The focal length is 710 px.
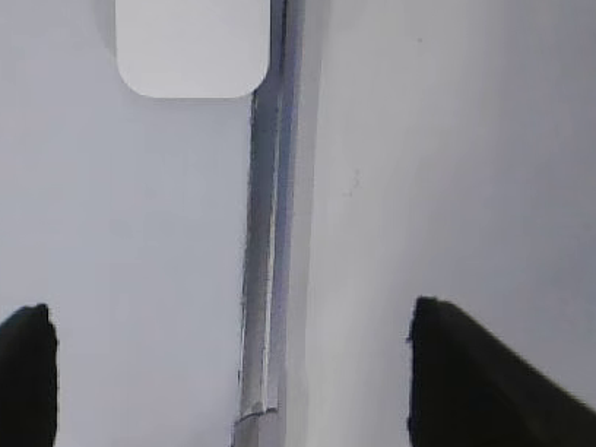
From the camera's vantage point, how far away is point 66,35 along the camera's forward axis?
313 millimetres

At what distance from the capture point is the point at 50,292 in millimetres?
320

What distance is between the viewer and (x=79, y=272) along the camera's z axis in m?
0.320

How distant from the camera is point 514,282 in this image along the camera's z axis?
13.76 inches

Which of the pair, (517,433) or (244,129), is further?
(244,129)

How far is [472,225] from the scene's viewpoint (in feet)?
1.134

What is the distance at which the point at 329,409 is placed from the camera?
13.58 inches

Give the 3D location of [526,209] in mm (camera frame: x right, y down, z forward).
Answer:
(107, -7, 348)

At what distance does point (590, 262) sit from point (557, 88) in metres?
0.083

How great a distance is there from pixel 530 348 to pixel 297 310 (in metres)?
0.111

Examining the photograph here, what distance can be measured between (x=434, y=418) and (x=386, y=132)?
0.779 feet

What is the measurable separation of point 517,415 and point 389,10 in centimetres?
27.4

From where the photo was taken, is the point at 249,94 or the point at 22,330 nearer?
the point at 22,330

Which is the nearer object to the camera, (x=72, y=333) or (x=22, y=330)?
(x=22, y=330)

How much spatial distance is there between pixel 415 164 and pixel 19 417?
265mm

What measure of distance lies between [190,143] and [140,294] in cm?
7.2

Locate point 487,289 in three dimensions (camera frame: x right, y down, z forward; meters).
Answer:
(0.088, 0.031, 0.348)

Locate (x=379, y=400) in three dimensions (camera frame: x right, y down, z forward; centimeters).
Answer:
(3.8, 8.4, 34.7)

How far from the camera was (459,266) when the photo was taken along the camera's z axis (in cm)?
34.6

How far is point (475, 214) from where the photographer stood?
1.133 ft

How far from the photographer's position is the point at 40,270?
31.9 cm
